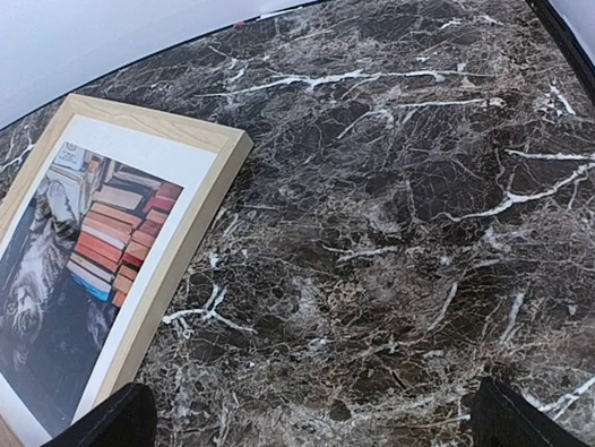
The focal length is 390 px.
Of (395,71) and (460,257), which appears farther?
(395,71)

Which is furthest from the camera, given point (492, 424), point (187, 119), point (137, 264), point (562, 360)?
point (187, 119)

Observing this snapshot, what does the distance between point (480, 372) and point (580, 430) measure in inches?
3.81

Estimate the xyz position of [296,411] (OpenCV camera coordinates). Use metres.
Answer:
(-0.001, 0.143, 0.272)

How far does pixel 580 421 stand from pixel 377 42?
0.41 m

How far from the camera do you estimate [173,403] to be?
29.9cm

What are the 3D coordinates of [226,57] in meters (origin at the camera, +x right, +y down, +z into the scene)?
(-0.090, -0.207, 0.448)

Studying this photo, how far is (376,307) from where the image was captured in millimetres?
286

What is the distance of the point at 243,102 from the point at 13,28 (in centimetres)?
40.8

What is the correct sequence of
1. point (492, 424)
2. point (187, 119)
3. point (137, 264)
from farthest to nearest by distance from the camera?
point (187, 119) → point (137, 264) → point (492, 424)

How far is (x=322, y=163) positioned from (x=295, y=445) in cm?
24.0

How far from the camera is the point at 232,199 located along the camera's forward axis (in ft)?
1.18

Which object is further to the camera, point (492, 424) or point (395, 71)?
point (395, 71)

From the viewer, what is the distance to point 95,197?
0.41 meters

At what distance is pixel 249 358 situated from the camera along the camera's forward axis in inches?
11.74

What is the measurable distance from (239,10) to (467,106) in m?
0.34

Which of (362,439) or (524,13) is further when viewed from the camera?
(524,13)

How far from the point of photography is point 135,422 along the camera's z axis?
85 millimetres

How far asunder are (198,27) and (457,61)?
358 mm

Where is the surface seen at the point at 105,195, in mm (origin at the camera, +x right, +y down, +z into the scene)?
(-218, -31, 403)

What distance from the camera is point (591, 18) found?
333 millimetres

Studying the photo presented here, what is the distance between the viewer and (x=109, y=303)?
1.136 feet

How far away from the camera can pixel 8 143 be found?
1.808 ft
